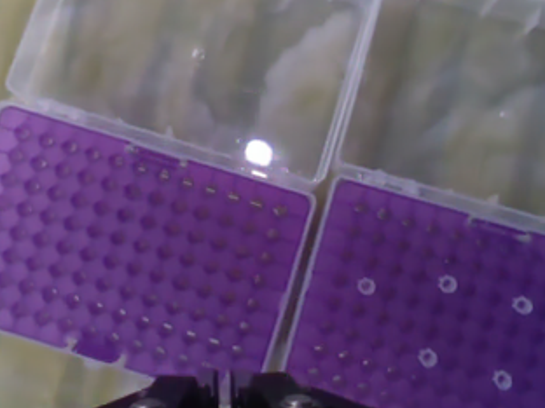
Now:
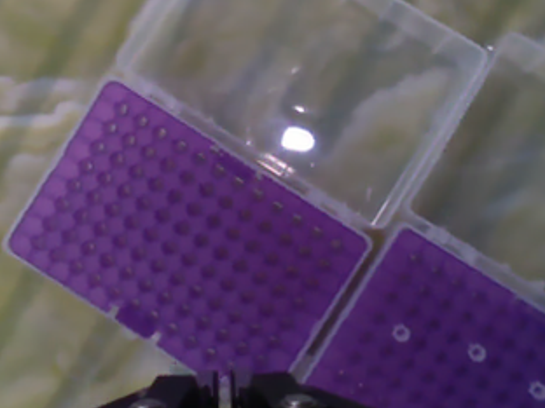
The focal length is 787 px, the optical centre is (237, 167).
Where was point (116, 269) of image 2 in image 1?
[61, 300]
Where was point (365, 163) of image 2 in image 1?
[293, 126]
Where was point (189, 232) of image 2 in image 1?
[127, 240]
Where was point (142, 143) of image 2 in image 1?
[54, 163]
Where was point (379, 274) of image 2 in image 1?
[331, 229]
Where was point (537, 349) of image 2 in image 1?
[509, 260]
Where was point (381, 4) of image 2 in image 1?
out of view
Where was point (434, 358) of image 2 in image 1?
[409, 298]
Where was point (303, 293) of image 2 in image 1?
[259, 270]
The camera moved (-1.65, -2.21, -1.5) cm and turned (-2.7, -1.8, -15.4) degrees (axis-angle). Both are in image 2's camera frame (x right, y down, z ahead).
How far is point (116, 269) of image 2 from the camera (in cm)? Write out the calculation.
Same point in image 1: (61, 300)
Lens distortion: small
With the camera's turn undone = (61, 300) rotated by (2.7, 1.8, 15.4) degrees = (64, 214)
Disparity in y = 214 - 269 = -55 px
Pixels from centre = 214 - 167 = 47 px
Depth = (focal length * move down - pixels from centre * move ahead) / disparity = (787 * (-2.21) - 47 * (-1.5)) / (-55) = (-1739.27 - (-70.5)) / (-55) = -1668.77 / (-55) = 30.3 cm
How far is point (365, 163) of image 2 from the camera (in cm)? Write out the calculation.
Same point in image 1: (293, 126)
Lens distortion: small
With the camera's turn undone = (293, 126) rotated by (2.7, 1.8, 15.4) degrees = (332, 109)
Disparity in y = 109 - 163 = -54 px
Pixels from centre = 109 - 167 = -58 px
Depth = (focal length * move down - pixels from centre * move ahead) / disparity = (787 * (-2.21) - (-58) * (-1.5)) / (-54) = (-1739.27 - 87) / (-54) = -1826.27 / (-54) = 33.8 cm
